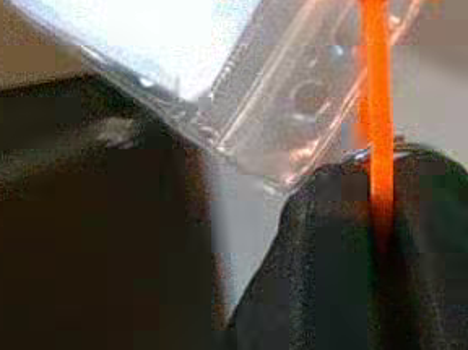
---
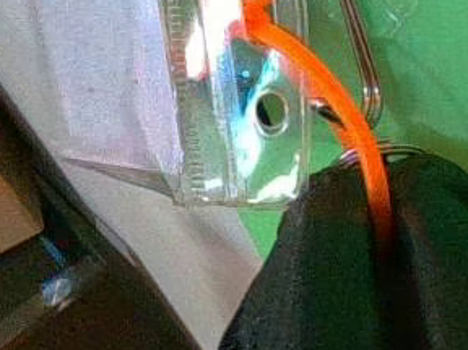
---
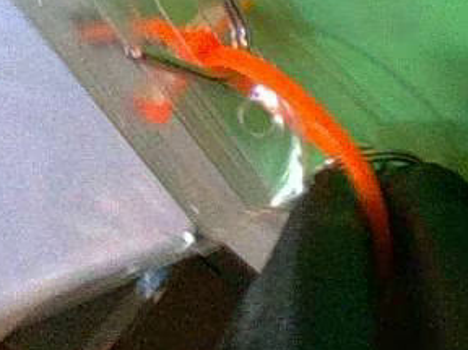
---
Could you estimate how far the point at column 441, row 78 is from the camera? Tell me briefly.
Close to 87 mm.
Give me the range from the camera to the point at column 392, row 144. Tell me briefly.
The depth is 107 mm.
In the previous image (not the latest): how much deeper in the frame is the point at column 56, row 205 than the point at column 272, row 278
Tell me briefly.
Estimated 610 mm.
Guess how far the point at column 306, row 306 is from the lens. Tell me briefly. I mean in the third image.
I'd estimate 68 mm.
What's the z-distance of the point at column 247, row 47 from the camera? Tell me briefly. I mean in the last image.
Its depth is about 103 mm.
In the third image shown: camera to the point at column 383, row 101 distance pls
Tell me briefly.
Depth: 99 mm.
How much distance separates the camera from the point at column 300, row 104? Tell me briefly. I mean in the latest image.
Maybe 94 mm.
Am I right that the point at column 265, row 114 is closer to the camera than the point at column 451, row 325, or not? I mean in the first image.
no
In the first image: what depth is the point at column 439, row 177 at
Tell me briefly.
Roughly 84 mm.
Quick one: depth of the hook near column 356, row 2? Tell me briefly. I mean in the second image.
The hook near column 356, row 2 sits about 102 mm away.
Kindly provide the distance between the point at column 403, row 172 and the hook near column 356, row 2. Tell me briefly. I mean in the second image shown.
Estimated: 29 mm.
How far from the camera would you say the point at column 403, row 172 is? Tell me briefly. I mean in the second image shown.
93 mm from the camera.
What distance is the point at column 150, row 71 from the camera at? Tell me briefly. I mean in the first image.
145 mm.
